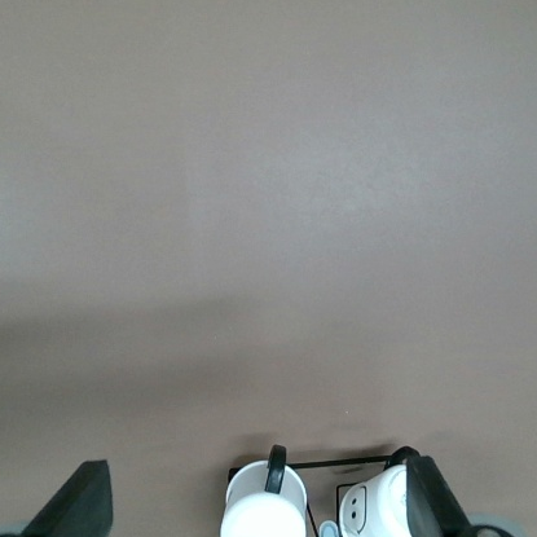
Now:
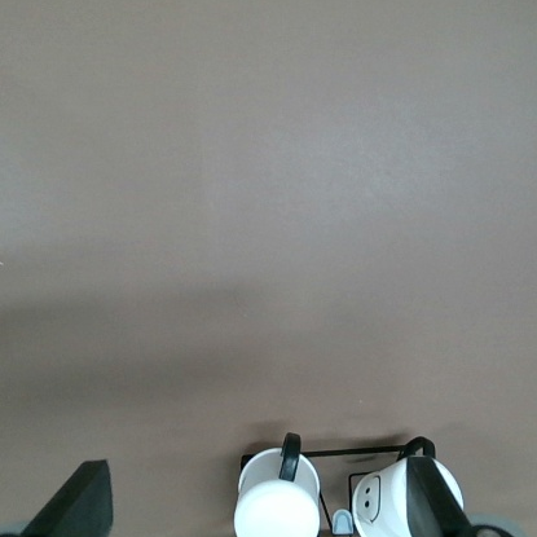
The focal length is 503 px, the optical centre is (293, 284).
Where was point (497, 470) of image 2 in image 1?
[484, 478]
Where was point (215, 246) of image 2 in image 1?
[199, 260]
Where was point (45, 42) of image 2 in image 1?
[29, 61]
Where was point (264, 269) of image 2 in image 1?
[248, 282]
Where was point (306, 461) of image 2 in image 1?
[292, 473]
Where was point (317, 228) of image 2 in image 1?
[300, 240]
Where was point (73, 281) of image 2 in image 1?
[58, 297]
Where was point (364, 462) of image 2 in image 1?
[350, 473]
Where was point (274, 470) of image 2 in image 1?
[260, 482]
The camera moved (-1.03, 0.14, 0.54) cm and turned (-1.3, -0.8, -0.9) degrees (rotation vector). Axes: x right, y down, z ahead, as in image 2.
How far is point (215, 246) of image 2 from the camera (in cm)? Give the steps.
Match in image 1: (199, 260)
Lens distortion: small
Without the rotation = (199, 260) rotated by (1.3, 0.8, 0.9) degrees = (207, 247)
Disparity in x = 207 - 215 = -8 px, too small to triangulate
Depth: about 60.8 cm
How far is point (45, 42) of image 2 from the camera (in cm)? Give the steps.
Match in image 1: (29, 61)
Lens distortion: small
Without the rotation = (29, 61) rotated by (1.3, 0.8, 0.9) degrees = (39, 45)
Disparity in x = 39 - 45 = -6 px, too small to triangulate
Depth: about 57.0 cm
